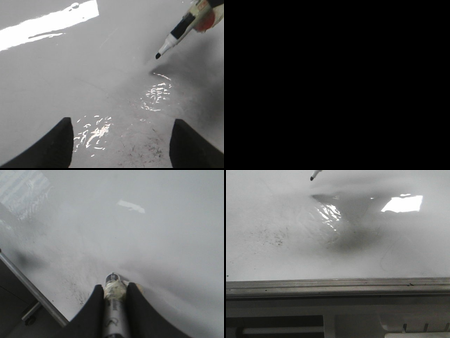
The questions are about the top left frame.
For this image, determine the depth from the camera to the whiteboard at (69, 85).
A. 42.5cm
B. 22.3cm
B
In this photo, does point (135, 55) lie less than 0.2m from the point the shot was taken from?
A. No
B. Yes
A
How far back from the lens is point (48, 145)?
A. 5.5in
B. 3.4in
B
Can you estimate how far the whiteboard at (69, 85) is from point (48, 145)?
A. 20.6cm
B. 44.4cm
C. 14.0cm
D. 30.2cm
C
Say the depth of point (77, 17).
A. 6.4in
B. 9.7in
B
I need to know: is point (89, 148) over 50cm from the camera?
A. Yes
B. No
B
